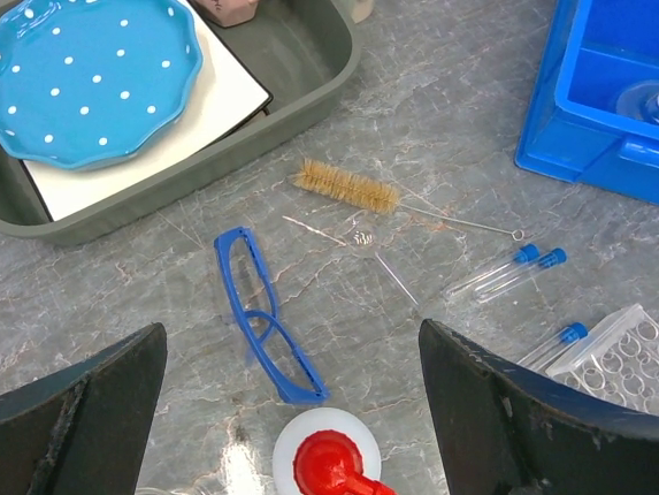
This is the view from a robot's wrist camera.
Sorting detections by x ascending, would the blue bin at (614, 143) come before or after an object sitting exactly at the image centre?
After
Viewed in portrait after a clockwise quarter-turn, does the blue bin at (614, 143) lie toward the bottom or top?
Bottom
